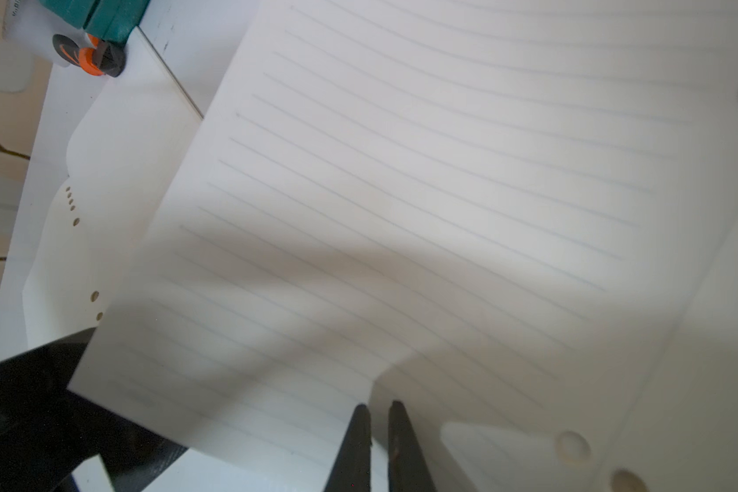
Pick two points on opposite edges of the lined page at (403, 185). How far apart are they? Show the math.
Actual size: about 18.0 cm
Edges: (218, 91), (675, 323)
Apparent size = sqrt((675 - 218)^2 + (323 - 91)^2) = 513 px
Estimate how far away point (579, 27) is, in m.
0.084
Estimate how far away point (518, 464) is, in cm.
8.0
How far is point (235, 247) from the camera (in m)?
0.119
